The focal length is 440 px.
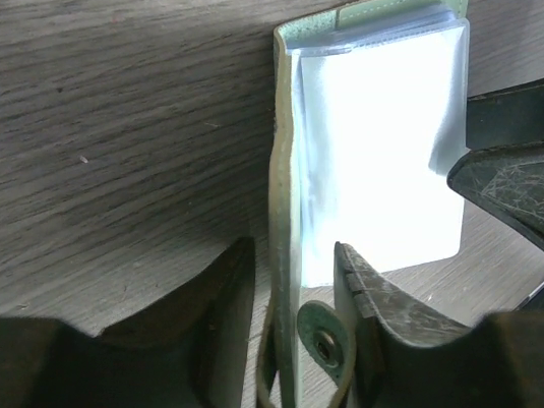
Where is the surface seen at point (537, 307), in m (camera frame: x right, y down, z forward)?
(0.278, 0.109, 0.444)

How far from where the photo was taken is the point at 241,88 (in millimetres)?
126

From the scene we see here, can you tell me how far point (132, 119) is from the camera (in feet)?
0.366

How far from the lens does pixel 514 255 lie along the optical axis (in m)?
0.346

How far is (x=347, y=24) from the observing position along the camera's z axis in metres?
0.135

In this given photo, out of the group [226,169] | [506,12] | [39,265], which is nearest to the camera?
[39,265]

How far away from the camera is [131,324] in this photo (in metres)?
0.076

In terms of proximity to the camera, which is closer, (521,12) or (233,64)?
(233,64)

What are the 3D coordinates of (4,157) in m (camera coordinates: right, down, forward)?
(-0.058, -0.010, 0.099)

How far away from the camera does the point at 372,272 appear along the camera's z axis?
4.22 inches

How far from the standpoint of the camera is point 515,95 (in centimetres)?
17.1

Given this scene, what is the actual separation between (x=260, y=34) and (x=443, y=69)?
0.209ft

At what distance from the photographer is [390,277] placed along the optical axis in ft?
0.764

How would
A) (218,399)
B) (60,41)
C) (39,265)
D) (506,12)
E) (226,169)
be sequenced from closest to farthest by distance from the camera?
1. (218,399)
2. (60,41)
3. (39,265)
4. (226,169)
5. (506,12)

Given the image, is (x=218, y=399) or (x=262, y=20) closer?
(x=218, y=399)

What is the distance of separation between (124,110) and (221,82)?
0.089 feet

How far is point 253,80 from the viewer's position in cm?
12.7

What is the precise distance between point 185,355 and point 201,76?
0.083 m

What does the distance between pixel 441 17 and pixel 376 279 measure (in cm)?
10.0

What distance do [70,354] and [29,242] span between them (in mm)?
87

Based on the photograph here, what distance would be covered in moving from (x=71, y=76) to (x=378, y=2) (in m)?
0.095

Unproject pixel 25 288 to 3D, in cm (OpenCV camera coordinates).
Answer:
(-6.3, 2.1, 11.6)

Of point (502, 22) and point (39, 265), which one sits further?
point (502, 22)
